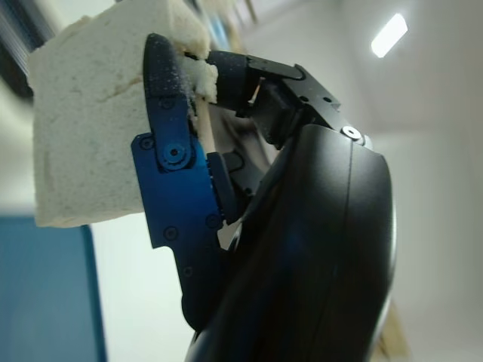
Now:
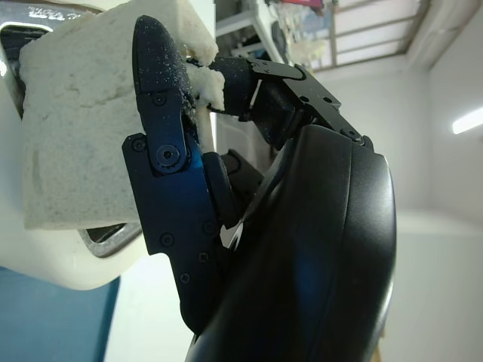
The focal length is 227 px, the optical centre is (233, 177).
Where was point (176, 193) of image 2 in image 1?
moved
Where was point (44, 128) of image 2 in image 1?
moved
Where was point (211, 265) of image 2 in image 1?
on the gripper
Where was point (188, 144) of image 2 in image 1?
on the gripper
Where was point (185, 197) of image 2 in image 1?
moved
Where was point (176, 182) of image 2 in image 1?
moved
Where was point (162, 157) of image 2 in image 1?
moved
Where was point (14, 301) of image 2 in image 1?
out of view
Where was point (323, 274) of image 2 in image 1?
on the gripper
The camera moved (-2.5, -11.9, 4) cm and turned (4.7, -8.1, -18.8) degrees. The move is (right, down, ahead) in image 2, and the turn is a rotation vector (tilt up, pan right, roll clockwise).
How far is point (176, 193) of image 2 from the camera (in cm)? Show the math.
Same point in image 1: it moved, so can't triangulate
Depth ≈ 6.9 cm
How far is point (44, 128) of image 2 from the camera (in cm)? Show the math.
Same point in image 1: it moved, so can't triangulate
Depth ≈ 10.2 cm
